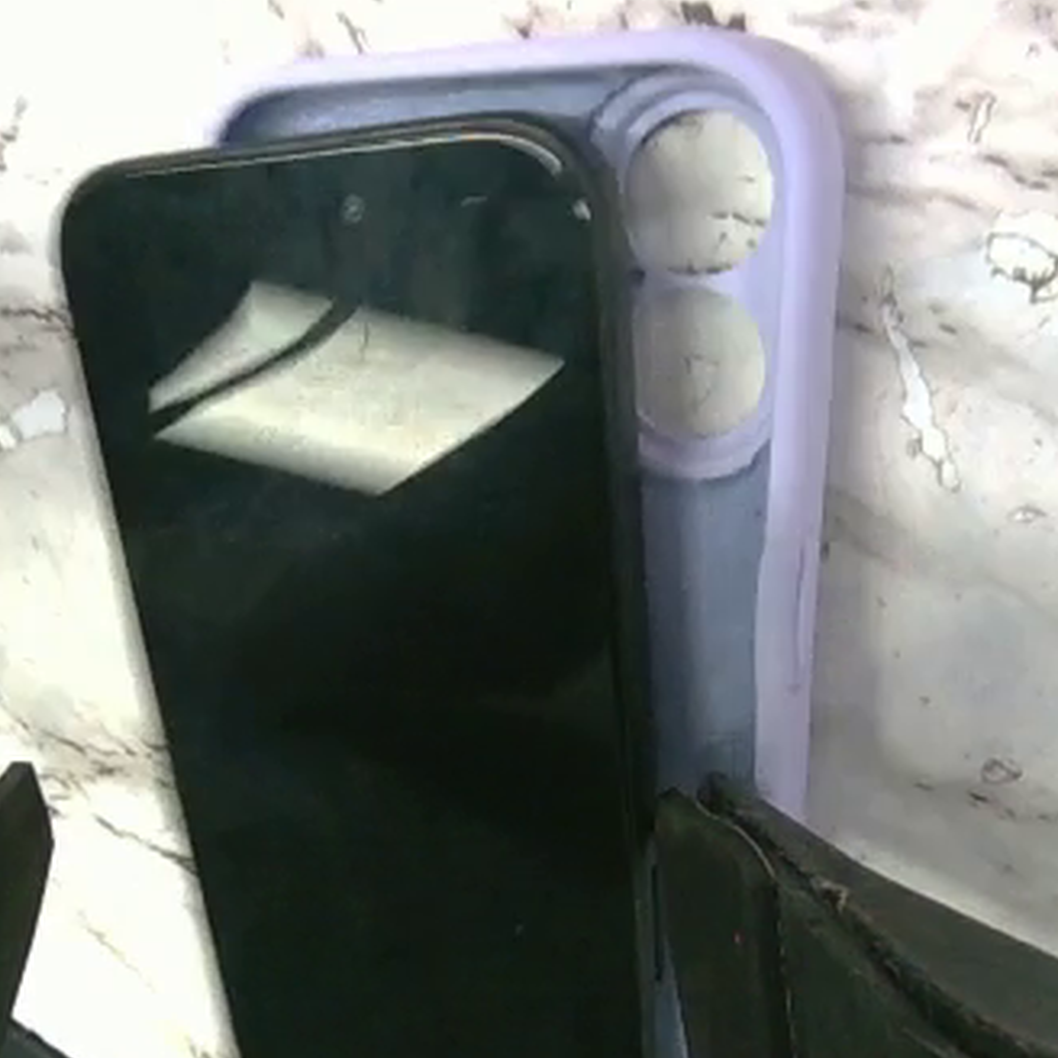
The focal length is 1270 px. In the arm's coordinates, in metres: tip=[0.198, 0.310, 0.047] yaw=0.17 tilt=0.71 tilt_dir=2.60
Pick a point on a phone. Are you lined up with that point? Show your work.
Phone: pixel (356, 356)
Spot straight below the gripper: (419, 758)
Gap right in the image ≈ -0.008 m
Gap up in the image ≈ 0.050 m
Image right, in the arm's axes = (cos(yaw), sin(yaw)) = (cos(0.17), sin(0.17)) = (0.986, 0.169)
Image up, in the arm's axes = (-sin(yaw), cos(yaw)) = (-0.169, 0.986)
Move = gap right · image right + gap up · image up = -0.008 · (0.986, 0.169) + 0.050 · (-0.169, 0.986) = (-0.016, 0.048) m
New position = tip + move = (0.198, 0.310) + (-0.016, 0.048) = (0.182, 0.358) m
Distance to move = √((-0.016)² + 0.048²) = 0.051 m
Lined up (within 0.02 m)? 0.051 ≥ 0.02, so no
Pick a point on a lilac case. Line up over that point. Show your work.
Lilac case: pixel (730, 485)
Spot straight below the gripper: (419, 758)
Gap right in the image ≈ 0.030 m
Gap up in the image ≈ 0.035 m
Image right, in the arm's axes = (cos(yaw), sin(yaw)) = (cos(0.17), sin(0.17)) = (0.986, 0.169)
Image up, in the arm's axes = (-sin(yaw), cos(yaw)) = (-0.169, 0.986)
Move = gap right · image right + gap up · image up = 0.030 · (0.986, 0.169) + 0.035 · (-0.169, 0.986) = (0.024, 0.040) m
New position = tip + move = (0.198, 0.310) + (0.024, 0.040) = (0.222, 0.350) m
Distance to move = √(0.024² + 0.040²) = 0.047 m
Already lined up (within 0.02 m)? 0.047 ≥ 0.02, so no
